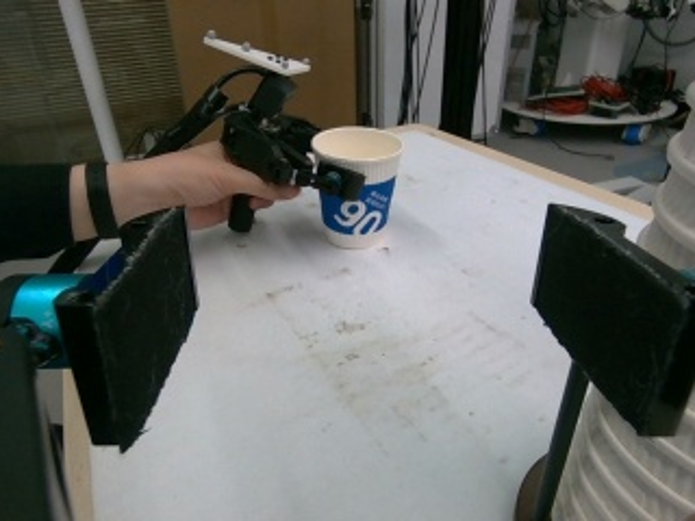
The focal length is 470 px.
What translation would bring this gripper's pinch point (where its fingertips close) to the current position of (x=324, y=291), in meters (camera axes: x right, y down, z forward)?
(-0.023, 0.019, 0.266)

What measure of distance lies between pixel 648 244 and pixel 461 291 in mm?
243

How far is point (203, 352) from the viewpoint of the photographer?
320 millimetres

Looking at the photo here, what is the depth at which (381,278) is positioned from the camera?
0.393 m

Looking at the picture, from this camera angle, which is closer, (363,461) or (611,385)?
(611,385)

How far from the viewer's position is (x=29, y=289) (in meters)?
0.075

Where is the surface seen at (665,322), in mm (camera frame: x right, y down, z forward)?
(49, 10, 74)

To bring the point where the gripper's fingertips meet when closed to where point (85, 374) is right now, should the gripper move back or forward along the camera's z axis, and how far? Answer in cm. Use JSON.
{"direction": "back", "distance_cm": 4.4}

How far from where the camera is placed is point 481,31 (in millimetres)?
1485

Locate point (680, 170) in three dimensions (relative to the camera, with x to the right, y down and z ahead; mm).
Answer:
(82, -22, 119)

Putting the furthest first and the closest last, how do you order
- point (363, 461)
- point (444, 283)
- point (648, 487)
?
point (444, 283) > point (363, 461) > point (648, 487)

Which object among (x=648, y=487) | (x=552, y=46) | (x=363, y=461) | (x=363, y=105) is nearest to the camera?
(x=648, y=487)

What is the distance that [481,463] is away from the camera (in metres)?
0.242

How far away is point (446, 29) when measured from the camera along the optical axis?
150.7 centimetres

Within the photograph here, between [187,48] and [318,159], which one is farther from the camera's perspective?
[187,48]

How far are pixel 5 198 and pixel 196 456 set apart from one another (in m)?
0.255

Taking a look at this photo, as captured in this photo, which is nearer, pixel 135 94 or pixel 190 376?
pixel 190 376

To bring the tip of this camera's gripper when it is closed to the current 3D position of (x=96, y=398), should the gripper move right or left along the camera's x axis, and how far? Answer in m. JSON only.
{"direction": "left", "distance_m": 0.042}

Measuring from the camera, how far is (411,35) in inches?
54.90

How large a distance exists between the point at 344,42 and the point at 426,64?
566mm

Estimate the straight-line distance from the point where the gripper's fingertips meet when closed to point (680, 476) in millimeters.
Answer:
105

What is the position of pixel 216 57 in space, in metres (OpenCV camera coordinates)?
(-0.516, -0.795, 1.822)

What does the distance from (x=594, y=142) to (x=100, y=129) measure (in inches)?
104.27

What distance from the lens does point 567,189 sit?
0.541 m

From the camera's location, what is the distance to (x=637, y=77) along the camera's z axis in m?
3.174

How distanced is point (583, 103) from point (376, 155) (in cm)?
296.6

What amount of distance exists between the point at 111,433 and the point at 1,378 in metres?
0.020
